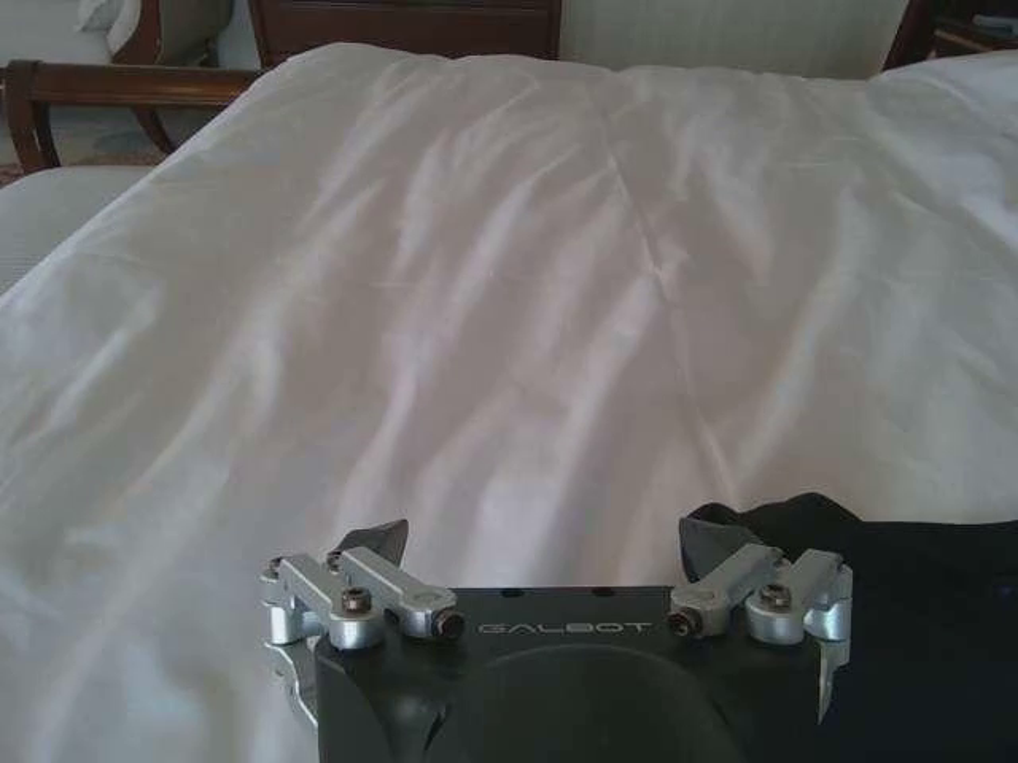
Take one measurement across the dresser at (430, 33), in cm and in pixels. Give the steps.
True size ≈ 111.1 cm
Edge pixels: (255, 33), (559, 33)
Size in the image = 559 − 255 = 304 px
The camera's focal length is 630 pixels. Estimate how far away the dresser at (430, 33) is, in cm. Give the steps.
Distance from the camera = focal length × true size / size in the image = 630 × 111.1 / 304 = 230.2 cm
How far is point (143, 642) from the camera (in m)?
0.253
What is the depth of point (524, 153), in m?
0.683
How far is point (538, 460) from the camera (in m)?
0.337
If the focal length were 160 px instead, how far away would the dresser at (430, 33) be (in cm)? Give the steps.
Distance from the camera = focal length × true size / size in the image = 160 × 111.1 / 304 = 58.5 cm
